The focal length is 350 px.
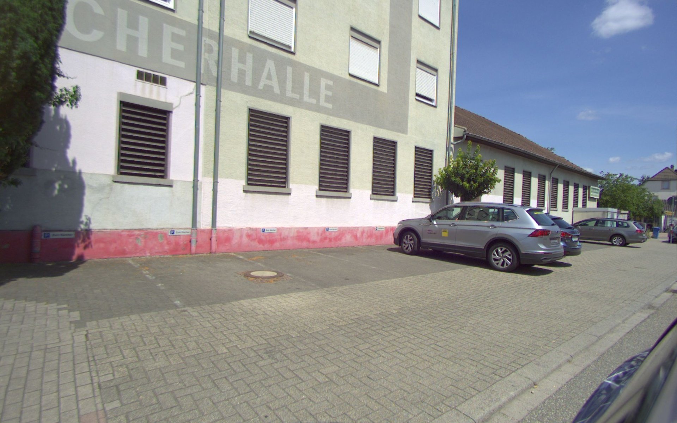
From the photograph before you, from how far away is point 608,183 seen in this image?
36.6m

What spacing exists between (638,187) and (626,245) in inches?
882

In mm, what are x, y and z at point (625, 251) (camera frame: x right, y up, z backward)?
(13318, -1924, -15996)

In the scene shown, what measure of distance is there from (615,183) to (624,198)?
5.73 feet

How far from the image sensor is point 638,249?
54.7 ft

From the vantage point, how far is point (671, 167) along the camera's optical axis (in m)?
64.8

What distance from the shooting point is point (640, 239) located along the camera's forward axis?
18539 millimetres

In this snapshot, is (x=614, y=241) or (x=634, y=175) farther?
(x=634, y=175)

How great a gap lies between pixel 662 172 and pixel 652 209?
3543cm

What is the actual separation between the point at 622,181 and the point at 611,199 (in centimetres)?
202

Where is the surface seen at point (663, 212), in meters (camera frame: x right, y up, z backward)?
(38.08, -0.60, -40.50)

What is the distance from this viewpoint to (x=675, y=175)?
63722 mm

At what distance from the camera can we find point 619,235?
19778 mm

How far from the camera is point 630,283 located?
809 cm

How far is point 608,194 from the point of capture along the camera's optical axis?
37.7 m

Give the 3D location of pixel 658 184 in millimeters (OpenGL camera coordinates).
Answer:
(60658, 4093, -65375)

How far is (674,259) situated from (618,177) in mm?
30178

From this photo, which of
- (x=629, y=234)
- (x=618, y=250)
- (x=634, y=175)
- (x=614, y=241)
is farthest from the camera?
(x=634, y=175)

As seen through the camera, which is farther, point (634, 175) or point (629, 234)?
point (634, 175)

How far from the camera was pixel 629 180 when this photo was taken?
4240 centimetres

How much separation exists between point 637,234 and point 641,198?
22012 millimetres

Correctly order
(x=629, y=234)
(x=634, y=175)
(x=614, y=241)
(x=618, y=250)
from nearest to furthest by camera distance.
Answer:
(x=618, y=250) → (x=629, y=234) → (x=614, y=241) → (x=634, y=175)
